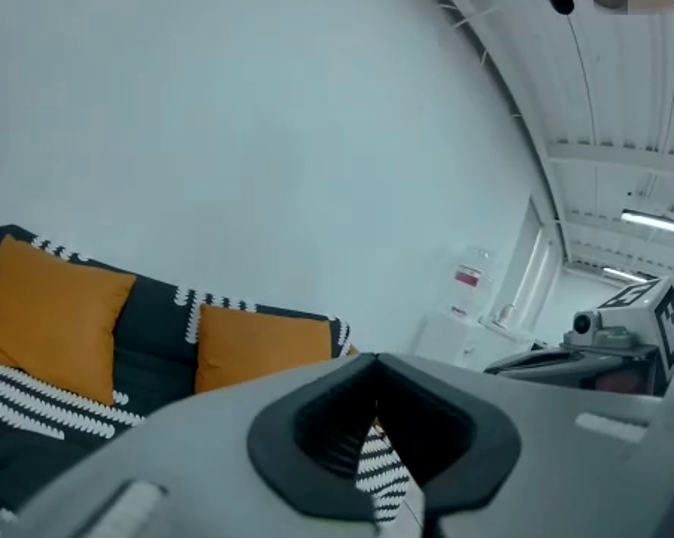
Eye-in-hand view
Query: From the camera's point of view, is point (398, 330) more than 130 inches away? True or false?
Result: false
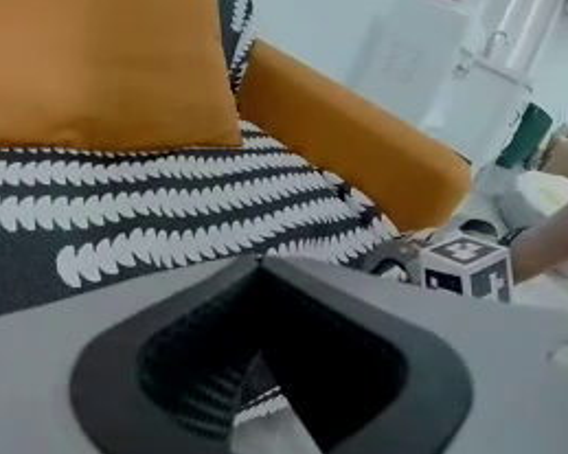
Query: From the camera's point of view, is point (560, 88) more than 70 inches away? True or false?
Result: true
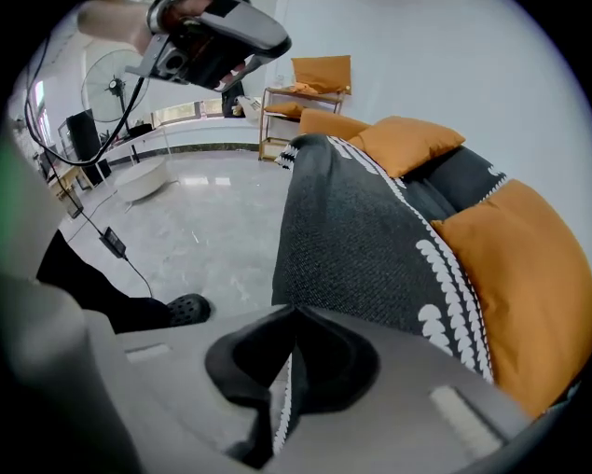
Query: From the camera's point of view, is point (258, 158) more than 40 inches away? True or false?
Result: true
